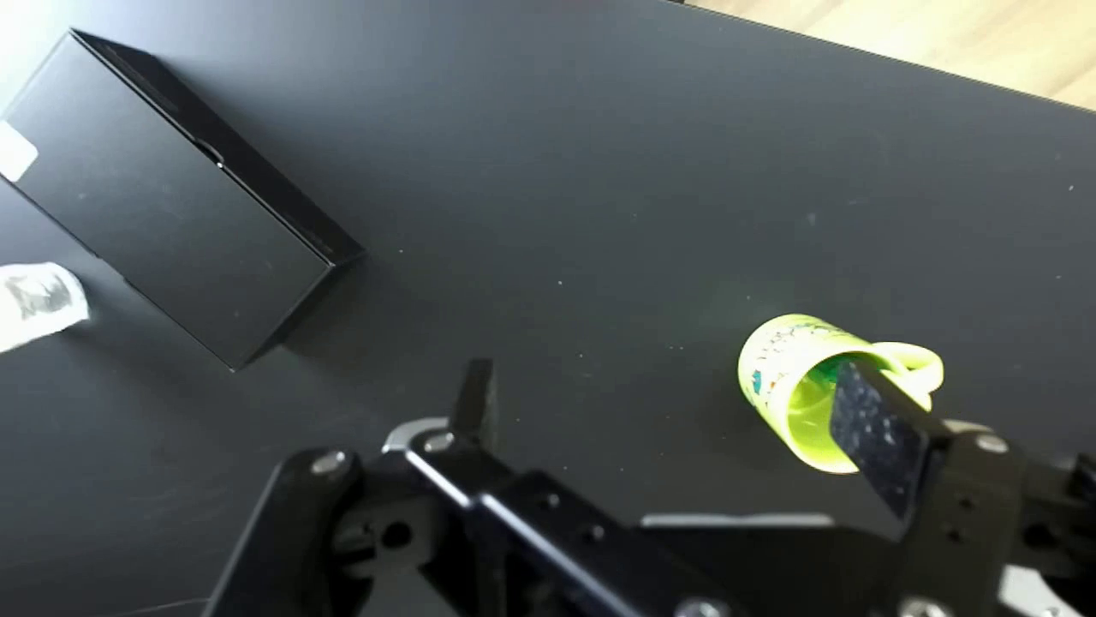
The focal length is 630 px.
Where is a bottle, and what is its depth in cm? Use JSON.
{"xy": [44, 301], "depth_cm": 44.1}
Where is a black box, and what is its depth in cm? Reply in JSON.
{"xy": [127, 159], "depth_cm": 37.7}
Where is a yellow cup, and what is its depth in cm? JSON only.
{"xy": [797, 341], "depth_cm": 42.4}
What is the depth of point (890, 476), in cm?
13.4
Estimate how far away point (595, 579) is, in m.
0.076
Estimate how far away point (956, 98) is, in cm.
45.1
